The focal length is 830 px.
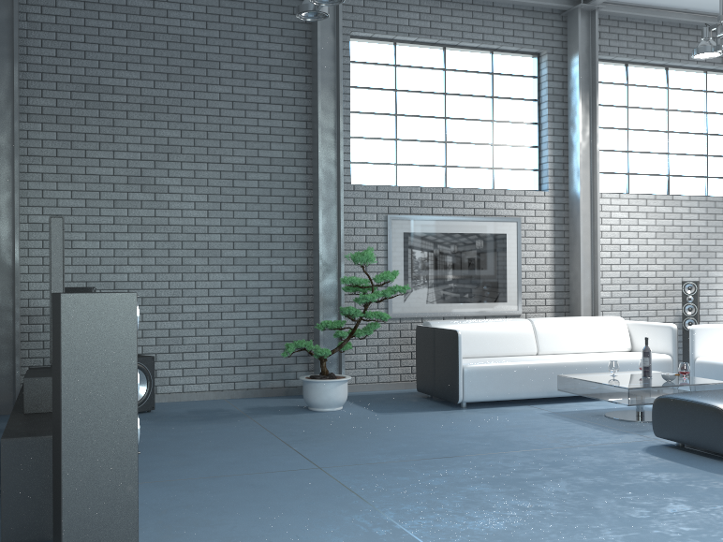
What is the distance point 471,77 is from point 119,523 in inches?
274

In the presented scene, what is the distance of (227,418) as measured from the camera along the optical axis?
21.3 ft

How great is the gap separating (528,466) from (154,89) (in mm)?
4734

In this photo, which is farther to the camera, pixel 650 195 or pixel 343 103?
pixel 650 195

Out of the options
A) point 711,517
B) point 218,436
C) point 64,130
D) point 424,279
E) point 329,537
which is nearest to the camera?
point 329,537

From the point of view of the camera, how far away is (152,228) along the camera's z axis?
739 cm

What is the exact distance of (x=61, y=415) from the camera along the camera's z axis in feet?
8.47

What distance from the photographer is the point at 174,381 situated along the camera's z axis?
744cm

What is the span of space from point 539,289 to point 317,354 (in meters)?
3.01

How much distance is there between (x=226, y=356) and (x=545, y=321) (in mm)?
3023

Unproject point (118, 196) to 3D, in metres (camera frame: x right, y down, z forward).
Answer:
(-2.14, -0.66, 7.30)

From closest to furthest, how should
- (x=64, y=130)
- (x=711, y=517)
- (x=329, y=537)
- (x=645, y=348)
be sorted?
(x=329, y=537) < (x=711, y=517) < (x=645, y=348) < (x=64, y=130)

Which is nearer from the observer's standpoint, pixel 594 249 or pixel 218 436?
pixel 218 436

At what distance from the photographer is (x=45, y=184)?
7092 millimetres

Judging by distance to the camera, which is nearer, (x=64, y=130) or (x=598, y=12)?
(x=64, y=130)

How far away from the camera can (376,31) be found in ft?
26.7

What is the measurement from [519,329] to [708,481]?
135 inches

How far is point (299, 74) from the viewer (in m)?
7.87

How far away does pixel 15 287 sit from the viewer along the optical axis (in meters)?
6.72

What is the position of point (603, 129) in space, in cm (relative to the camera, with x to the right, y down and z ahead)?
(268, -157, 927)

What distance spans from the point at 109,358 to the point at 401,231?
5704 mm

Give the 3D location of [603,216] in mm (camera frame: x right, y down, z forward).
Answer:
(2613, -586, 9017)

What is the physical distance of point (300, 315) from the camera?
7.85 m
